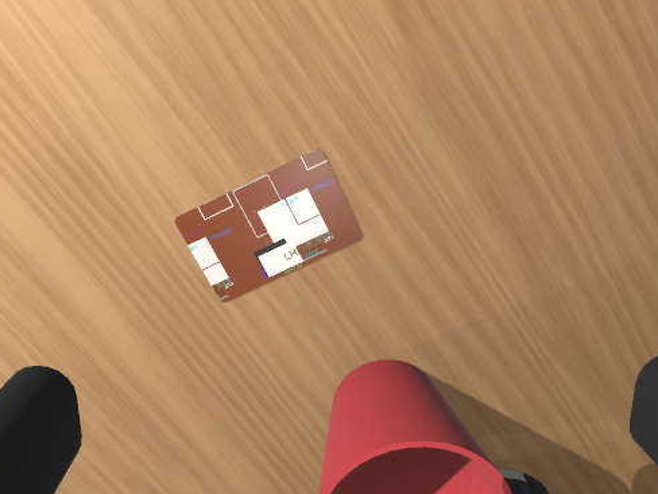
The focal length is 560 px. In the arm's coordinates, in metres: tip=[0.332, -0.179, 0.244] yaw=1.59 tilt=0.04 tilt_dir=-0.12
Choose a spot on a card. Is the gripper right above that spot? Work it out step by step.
Card: at (270, 226)
Where the gripper would land: (321, 186)
Error right in the picture ≈ -0.026 m
Error up in the picture ≈ -0.021 m
Picture right, in the arm's axes = (cos(yaw), sin(yaw)) = (cos(1.59), sin(1.59)) = (-0.019, 1.000)
Picture up, in the arm's axes = (-sin(yaw), cos(yaw)) = (-1.000, -0.019)
Move = error right × picture right + error up × picture up = -0.026 × (-0.019, 1.000) + (-0.021) × (-1.000, -0.019) = (0.021, -0.026) m
Goal = tip + move = (0.332, -0.179) + (0.021, -0.026) = (0.353, -0.205) m
Length of the move = √(0.021² + (-0.026)²) = 0.033 m
Lined up (within 0.02 m)? 0.033 ≥ 0.02, so no
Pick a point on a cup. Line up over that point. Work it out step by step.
Cup: at (406, 479)
Where the gripper would land: (321, 186)
Error right in the picture ≈ 0.047 m
Error up in the picture ≈ -0.164 m
Picture right, in the arm's axes = (cos(yaw), sin(yaw)) = (cos(1.59), sin(1.59)) = (-0.019, 1.000)
Picture up, in the arm's axes = (-sin(yaw), cos(yaw)) = (-1.000, -0.019)
Move = error right × picture right + error up × picture up = 0.047 × (-0.019, 1.000) + (-0.164) × (-1.000, -0.019) = (0.163, 0.050) m
Goal = tip + move = (0.332, -0.179) + (0.163, 0.050) = (0.495, -0.129) m
Length of the move = √(0.163² + 0.050²) = 0.170 m
Lined up before the move (within 0.02 m)? 0.170 ≥ 0.02, so no
